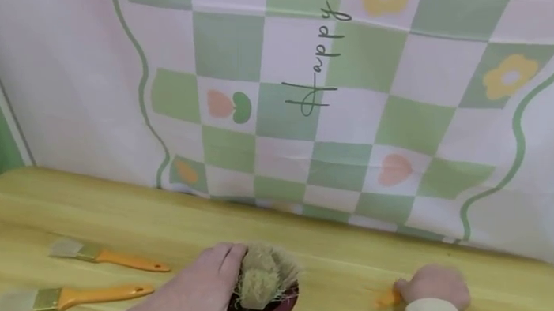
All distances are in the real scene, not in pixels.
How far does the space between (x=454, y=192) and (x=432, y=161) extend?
7.4 centimetres

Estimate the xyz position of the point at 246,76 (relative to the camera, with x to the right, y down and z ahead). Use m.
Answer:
(-0.040, -0.113, 0.492)

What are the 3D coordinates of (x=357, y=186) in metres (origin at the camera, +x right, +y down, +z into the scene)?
(0.123, 0.054, 0.583)

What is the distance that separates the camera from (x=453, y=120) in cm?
48.9

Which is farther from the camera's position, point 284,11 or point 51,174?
point 51,174

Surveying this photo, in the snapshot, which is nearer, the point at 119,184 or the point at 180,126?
the point at 180,126

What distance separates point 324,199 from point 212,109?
237mm

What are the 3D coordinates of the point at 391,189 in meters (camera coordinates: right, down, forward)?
(0.174, 0.058, 0.581)

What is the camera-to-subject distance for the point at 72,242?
1.816 ft

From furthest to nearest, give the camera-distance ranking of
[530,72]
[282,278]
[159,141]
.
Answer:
1. [159,141]
2. [530,72]
3. [282,278]

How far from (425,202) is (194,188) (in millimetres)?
391

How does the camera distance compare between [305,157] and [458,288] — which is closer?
[458,288]

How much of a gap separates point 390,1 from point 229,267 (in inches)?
14.01

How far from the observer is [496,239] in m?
0.614

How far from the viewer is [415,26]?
0.425 metres

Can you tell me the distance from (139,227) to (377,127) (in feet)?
1.340

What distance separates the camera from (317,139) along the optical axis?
53.9cm

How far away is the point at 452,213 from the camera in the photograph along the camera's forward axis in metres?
0.590

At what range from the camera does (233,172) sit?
2.027 ft

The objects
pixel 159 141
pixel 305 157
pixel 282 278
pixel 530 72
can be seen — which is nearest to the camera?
pixel 282 278

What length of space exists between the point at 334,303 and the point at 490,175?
0.958ft

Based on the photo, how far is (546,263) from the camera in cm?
63.5

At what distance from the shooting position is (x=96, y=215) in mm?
616
